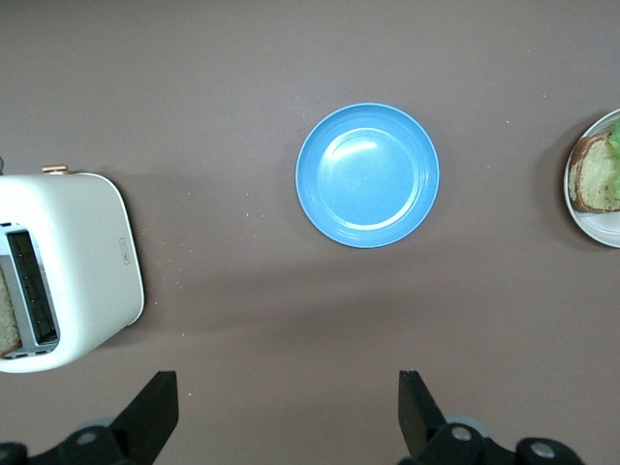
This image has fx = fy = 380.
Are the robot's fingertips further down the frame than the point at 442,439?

No.

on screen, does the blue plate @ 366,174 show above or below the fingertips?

Above.

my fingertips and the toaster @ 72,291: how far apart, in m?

0.354 m.

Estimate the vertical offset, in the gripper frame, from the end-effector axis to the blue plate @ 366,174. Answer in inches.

4.6 in up.

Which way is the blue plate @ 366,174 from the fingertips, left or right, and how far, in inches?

3.4 in to the right.

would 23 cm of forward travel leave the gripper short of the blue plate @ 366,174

Yes.

